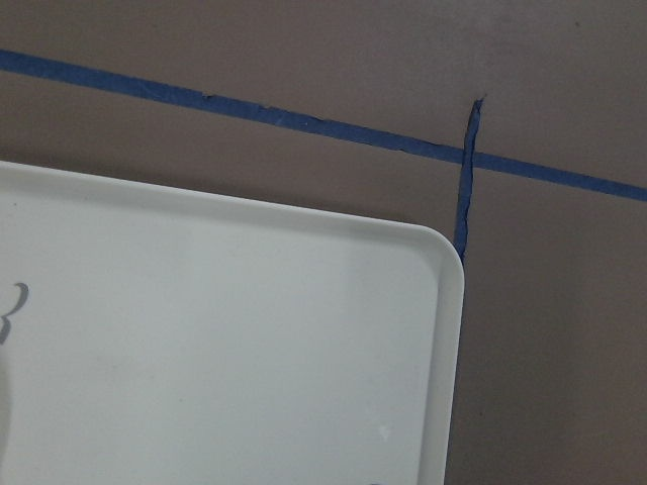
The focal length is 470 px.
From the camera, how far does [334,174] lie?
273 mm

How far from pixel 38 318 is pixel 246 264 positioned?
102mm

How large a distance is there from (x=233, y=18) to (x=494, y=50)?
0.558ft

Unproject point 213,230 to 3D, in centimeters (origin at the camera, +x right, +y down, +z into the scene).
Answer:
(-5.9, -0.8, 25.0)

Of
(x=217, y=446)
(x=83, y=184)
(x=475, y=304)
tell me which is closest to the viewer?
(x=83, y=184)

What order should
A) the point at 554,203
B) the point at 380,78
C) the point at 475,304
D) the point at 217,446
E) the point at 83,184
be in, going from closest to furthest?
the point at 83,184
the point at 217,446
the point at 380,78
the point at 475,304
the point at 554,203

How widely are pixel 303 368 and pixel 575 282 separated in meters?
0.20

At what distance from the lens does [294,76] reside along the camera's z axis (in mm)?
266

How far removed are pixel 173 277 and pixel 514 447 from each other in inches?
9.68

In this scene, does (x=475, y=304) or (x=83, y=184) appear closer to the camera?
(x=83, y=184)

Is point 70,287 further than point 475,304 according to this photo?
No

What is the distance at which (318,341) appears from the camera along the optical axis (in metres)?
0.27

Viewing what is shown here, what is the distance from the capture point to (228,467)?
252mm

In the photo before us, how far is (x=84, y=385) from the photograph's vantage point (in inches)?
9.07

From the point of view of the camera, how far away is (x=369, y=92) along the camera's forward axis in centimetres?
28.1

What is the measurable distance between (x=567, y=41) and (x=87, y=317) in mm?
351

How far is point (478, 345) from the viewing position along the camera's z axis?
0.997ft

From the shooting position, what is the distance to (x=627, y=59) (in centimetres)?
34.5

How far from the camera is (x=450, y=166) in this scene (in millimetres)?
297

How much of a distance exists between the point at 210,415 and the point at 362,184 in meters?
0.15

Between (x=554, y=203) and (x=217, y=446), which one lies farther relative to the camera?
(x=554, y=203)

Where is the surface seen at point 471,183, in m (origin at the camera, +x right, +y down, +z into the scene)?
(0.095, -0.040, 0.302)

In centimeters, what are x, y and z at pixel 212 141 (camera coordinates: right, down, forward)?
(-6.0, -5.5, 25.2)
